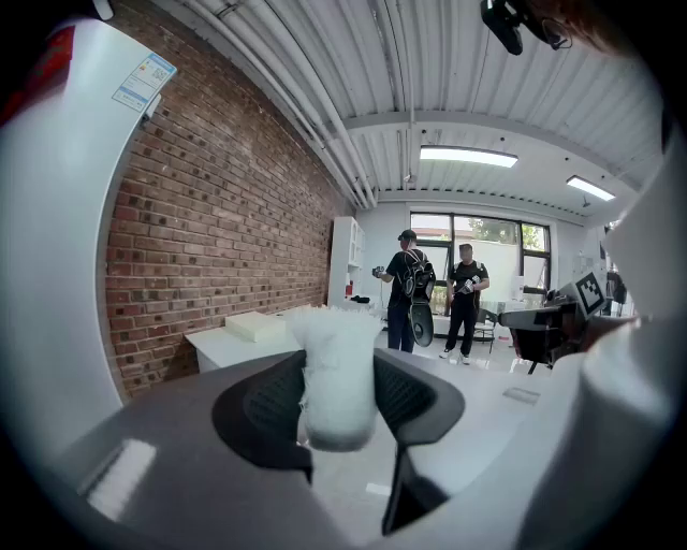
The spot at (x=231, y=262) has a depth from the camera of 90.8 cm.
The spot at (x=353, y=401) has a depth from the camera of 8.0 cm.
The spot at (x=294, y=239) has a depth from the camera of 151.4 cm.
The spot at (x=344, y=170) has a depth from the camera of 202.3 cm.
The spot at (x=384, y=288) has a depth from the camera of 322.3 cm.
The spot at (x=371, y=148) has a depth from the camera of 195.6 cm.
